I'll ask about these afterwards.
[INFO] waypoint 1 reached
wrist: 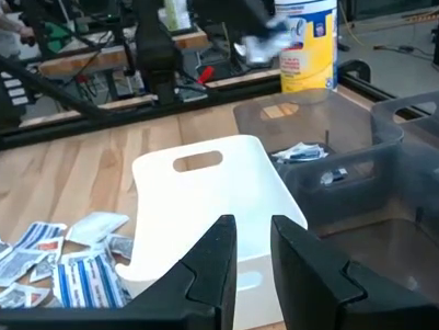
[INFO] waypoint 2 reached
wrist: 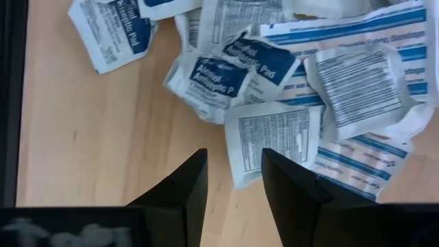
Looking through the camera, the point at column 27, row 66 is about 13 cm away.
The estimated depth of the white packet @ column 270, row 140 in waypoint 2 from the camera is 12 cm.
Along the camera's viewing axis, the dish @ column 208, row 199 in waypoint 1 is 42 cm out.
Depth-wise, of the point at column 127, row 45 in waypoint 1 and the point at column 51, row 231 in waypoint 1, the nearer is the point at column 51, row 231 in waypoint 1.
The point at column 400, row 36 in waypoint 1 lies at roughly 423 cm from the camera.
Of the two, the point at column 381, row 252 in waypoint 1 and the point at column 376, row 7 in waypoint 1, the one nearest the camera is the point at column 381, row 252 in waypoint 1.
